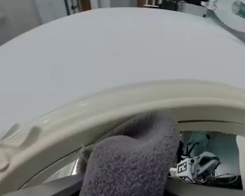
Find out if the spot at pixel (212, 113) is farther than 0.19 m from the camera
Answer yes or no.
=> No
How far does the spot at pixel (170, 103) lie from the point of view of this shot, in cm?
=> 11.9 cm
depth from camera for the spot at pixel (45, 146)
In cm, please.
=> 8.4 cm
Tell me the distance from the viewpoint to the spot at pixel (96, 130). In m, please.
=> 0.105 m
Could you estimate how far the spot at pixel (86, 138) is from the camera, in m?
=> 0.104 m
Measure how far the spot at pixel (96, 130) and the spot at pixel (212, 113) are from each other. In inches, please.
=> 5.5 in
